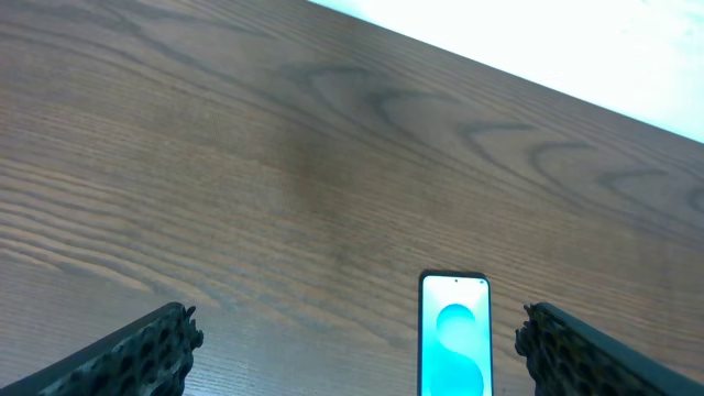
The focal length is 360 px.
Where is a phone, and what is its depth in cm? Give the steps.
Location: (455, 362)
Edges: (419, 333), (491, 333)
Apparent span = 491 - 419 = 72 px
Real span ≈ 7.5 cm
Depth = focal length * real span / apparent span = 360 * 7.5 / 72 = 37.5 cm
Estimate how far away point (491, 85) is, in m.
0.45
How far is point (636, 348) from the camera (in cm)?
39.8
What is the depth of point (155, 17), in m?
0.38
